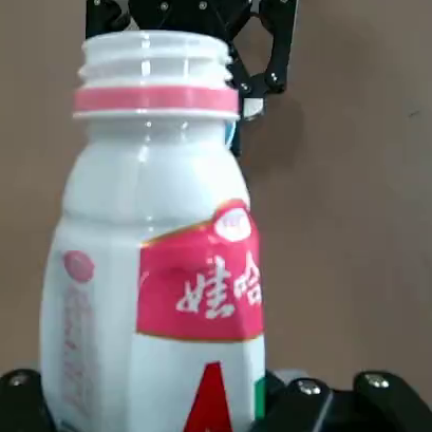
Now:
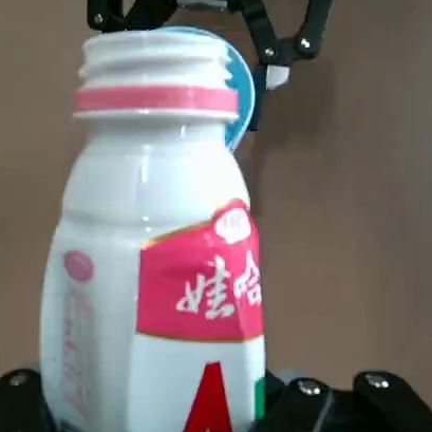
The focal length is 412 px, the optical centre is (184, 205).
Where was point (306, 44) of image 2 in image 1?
[274, 78]
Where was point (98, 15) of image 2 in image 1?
hidden
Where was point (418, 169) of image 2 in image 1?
[387, 187]
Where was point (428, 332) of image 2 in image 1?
[420, 336]
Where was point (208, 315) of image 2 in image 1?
moved
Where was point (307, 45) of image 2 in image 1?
[275, 79]
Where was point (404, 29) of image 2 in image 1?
[356, 72]
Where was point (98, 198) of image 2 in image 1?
moved
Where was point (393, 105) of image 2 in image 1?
[357, 134]
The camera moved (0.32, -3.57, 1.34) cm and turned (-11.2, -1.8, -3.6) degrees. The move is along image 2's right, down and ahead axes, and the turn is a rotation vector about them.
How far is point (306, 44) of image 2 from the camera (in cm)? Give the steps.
In image 1: (274, 78)
Lens distortion: small
Corrected for the turn = (274, 78) rotated by (11.2, 1.8, 3.6) degrees = (307, -11)
Parallax in y = -11 - 44 = -55 px
Pixels from centre = -11 - 205 = -216 px
Depth = (focal length * move down - pixels from centre * move ahead) / parallax = (412 * (-3.57) - (-216) * 1.34) / (-55) = (-1470.84 - (-289.44)) / (-55) = -1181.4 / (-55) = 21.5 cm
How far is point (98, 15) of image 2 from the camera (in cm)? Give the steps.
In image 1: hidden, so can't triangulate
Depth by eye ~ 22.1 cm
